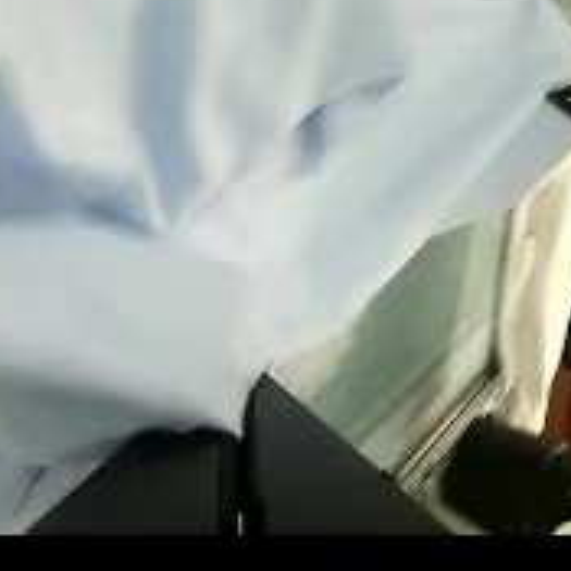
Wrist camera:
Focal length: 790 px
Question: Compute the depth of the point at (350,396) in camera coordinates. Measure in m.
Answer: 0.479

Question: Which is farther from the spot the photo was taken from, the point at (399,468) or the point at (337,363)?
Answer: point at (399,468)

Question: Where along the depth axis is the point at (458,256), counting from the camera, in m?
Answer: 0.573

